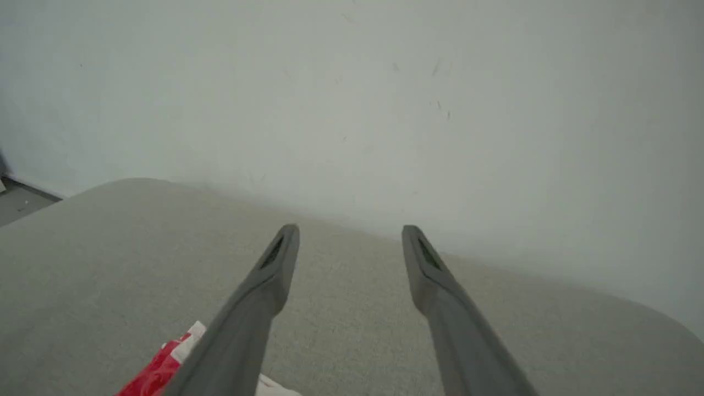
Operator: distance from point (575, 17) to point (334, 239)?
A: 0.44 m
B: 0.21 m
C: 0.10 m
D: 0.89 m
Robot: A
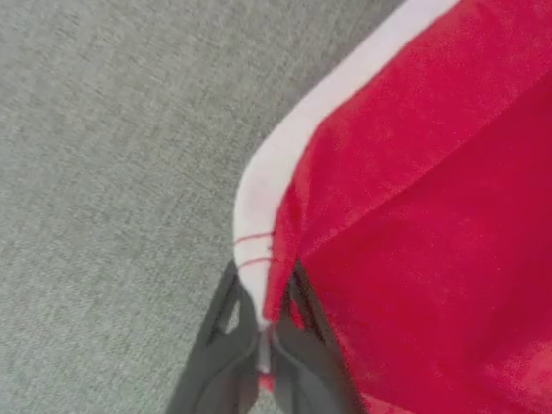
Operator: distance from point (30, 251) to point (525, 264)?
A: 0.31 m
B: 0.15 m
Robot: B
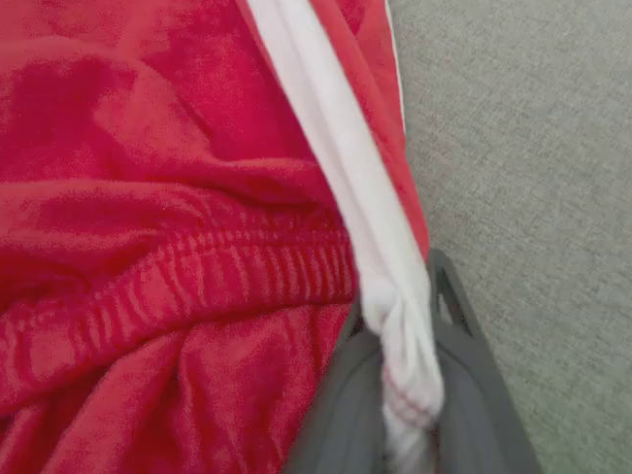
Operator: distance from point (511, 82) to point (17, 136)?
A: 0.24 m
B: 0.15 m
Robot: B
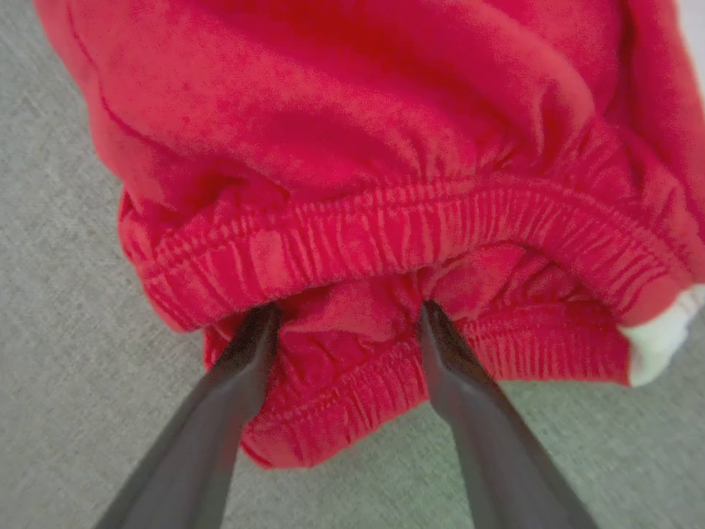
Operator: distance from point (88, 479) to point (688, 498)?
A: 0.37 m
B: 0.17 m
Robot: B
